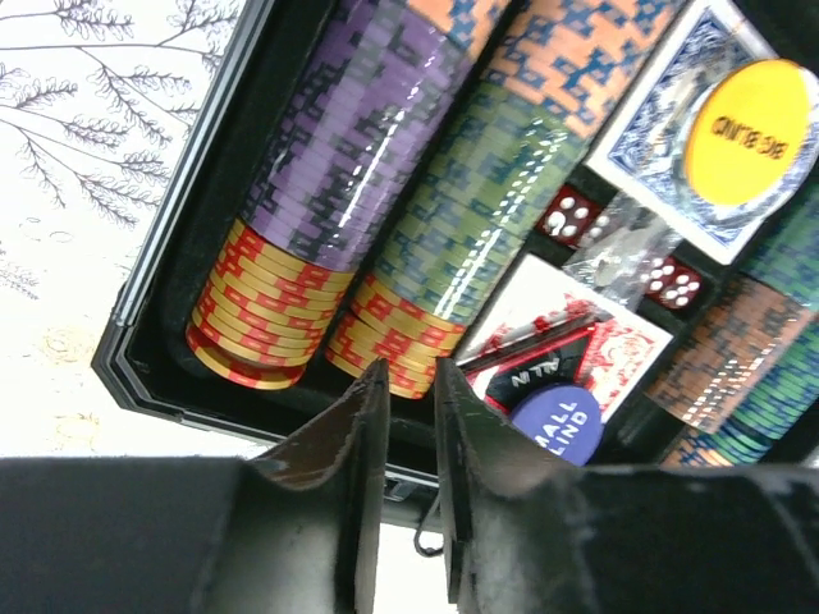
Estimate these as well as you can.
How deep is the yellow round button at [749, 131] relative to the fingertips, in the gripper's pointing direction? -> roughly 0.072 meters
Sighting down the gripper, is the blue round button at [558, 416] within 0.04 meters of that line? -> nope
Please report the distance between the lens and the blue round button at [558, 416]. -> roughly 0.202 meters
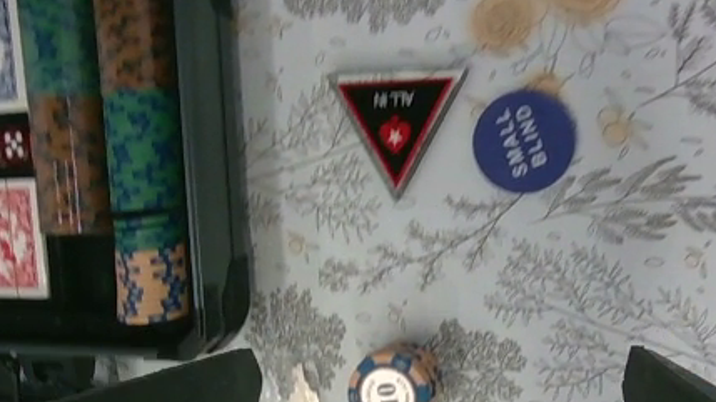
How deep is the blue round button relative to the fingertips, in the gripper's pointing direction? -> roughly 0.167 meters
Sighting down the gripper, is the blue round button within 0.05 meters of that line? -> nope
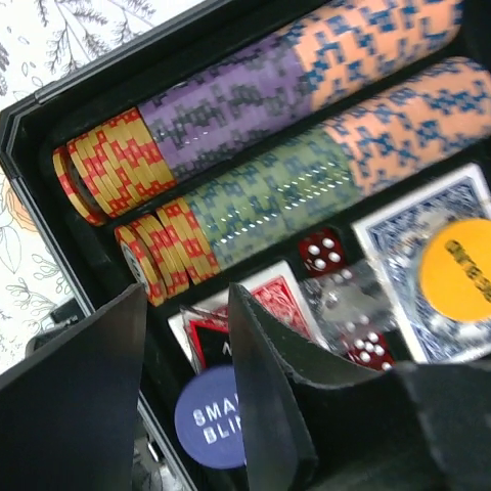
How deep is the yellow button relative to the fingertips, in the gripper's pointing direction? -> roughly 0.022 meters
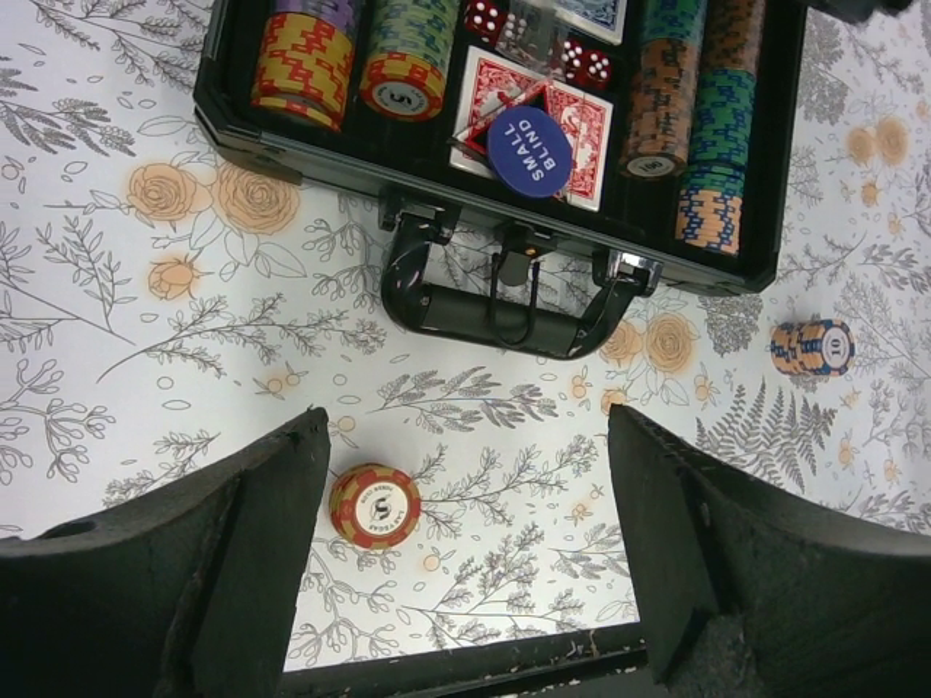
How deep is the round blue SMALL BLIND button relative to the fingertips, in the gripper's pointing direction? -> roughly 0.181 meters
